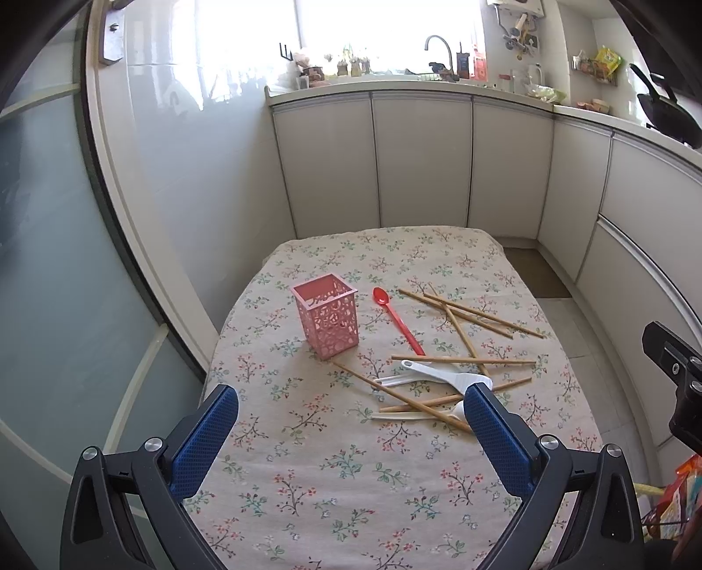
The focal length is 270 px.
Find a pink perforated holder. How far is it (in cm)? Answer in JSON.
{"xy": [326, 318], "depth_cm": 38.0}
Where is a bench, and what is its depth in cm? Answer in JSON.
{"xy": [308, 503], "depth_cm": 25.5}
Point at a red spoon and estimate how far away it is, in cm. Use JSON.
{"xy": [398, 318], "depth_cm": 46.9}
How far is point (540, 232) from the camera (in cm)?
107.9
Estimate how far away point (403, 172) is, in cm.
100.5
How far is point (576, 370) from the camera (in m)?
0.650
